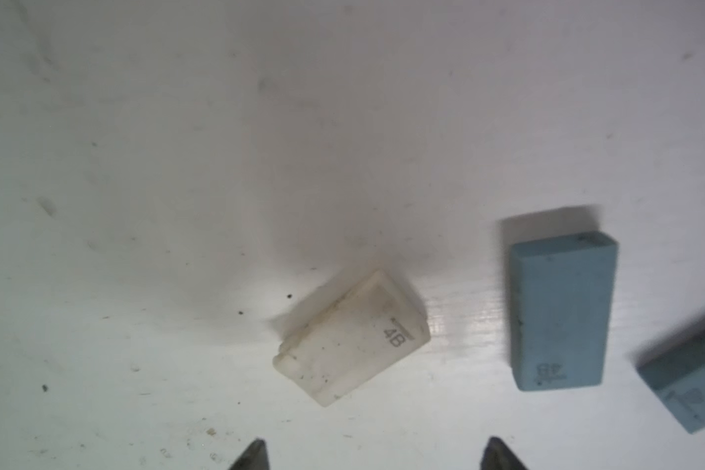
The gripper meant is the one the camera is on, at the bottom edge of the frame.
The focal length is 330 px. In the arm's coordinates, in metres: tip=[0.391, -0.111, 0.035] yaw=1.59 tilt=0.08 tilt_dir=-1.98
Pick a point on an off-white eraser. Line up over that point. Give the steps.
Off-white eraser: at (372, 328)
Where the gripper would land: (384, 384)
Error right in the picture ≈ -0.003 m
Error up in the picture ≈ 0.029 m
Picture right, in the arm's axes = (cos(yaw), sin(yaw)) = (cos(1.59), sin(1.59)) = (-0.019, 1.000)
Picture up, in the arm's axes = (-sin(yaw), cos(yaw)) = (-1.000, -0.019)
Move = error right × picture right + error up × picture up = -0.003 × (-0.019, 1.000) + 0.029 × (-1.000, -0.019) = (-0.029, -0.004) m
New position = tip + move = (0.391, -0.111) + (-0.029, -0.004) = (0.362, -0.115) m
Length of the move = √((-0.029)² + (-0.004)²) = 0.029 m
Lined up before moving (within 0.02 m)? 0.029 ≥ 0.02, so no
